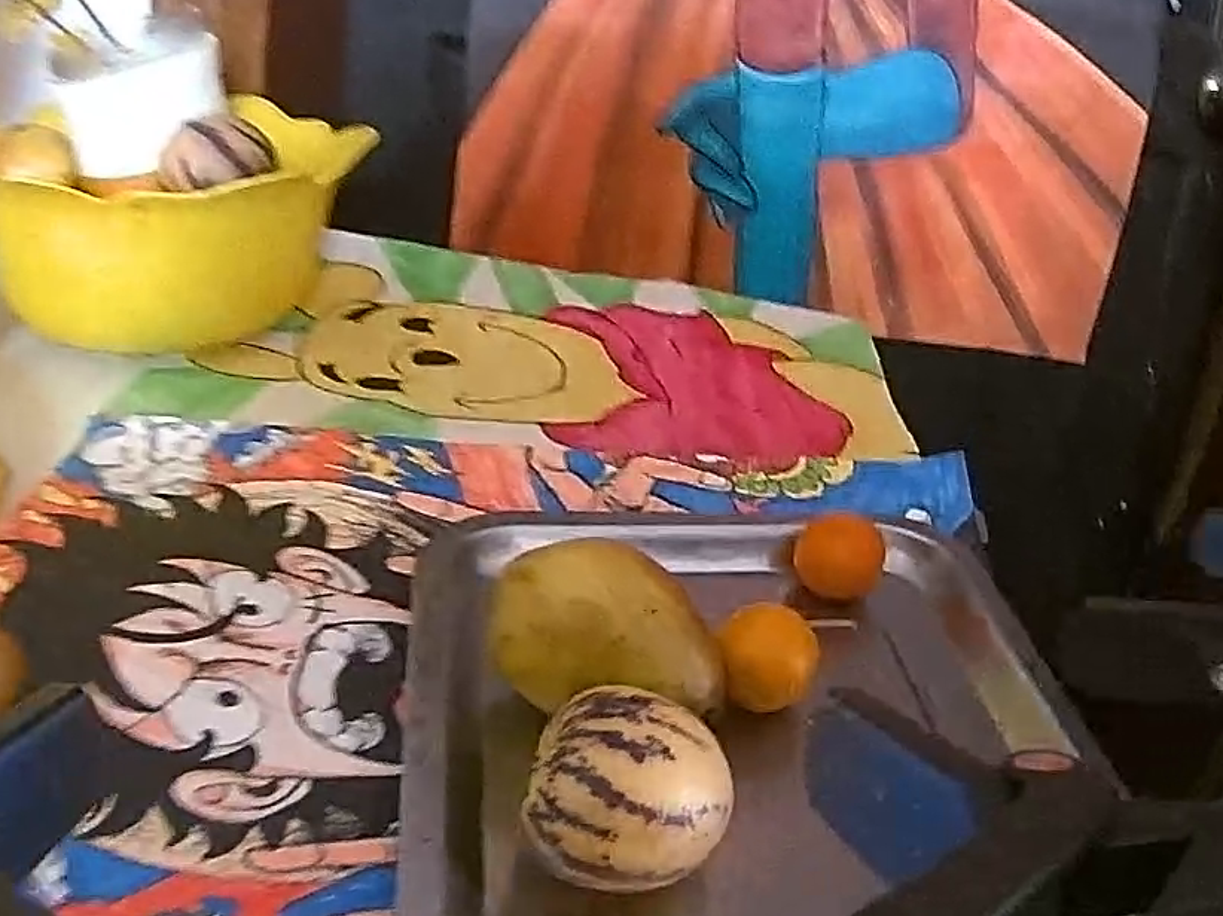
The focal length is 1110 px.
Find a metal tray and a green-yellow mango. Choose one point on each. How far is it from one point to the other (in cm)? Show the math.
Metal tray: at (936, 588), depth ~ 37.6 cm
Green-yellow mango: at (601, 625), depth ~ 29.6 cm
Difference across the image ~ 13.7 cm
Depth difference = 37.6 - 29.6 = 8.0 cm
Total distance = sqrt(difference across the image**2 + depth difference**2) = sqrt(13.7**2 + 8.0**2) = 15.9 cm
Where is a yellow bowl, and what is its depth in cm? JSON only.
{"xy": [148, 260], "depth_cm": 47.7}
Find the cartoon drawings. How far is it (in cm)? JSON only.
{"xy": [207, 588], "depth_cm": 36.7}
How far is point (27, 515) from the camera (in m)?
0.396
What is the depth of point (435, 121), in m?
0.873
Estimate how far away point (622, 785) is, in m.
0.241
